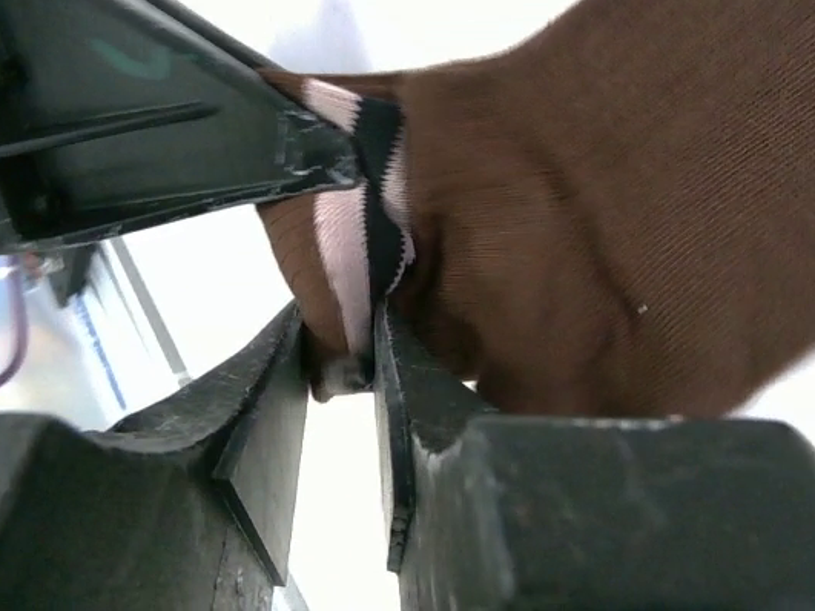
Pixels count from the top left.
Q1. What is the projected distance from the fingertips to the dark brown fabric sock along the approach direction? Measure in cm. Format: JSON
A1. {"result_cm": 0.7}

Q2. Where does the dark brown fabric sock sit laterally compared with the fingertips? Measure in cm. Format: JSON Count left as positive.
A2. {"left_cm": -5.8}

